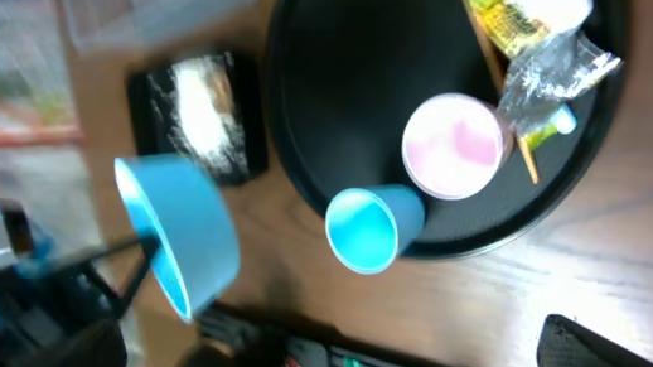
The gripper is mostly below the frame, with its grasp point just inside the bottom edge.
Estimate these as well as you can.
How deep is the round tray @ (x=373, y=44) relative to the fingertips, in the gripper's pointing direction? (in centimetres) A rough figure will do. The gripper's remaining advance to be level with the round tray @ (x=373, y=44) is 38 cm.
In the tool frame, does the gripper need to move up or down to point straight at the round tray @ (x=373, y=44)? In gripper coordinates, pointing straight at the round tray @ (x=373, y=44) requires the gripper to move up.
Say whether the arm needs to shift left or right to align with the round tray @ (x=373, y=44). The side of the gripper that the round tray @ (x=373, y=44) is on is the right.
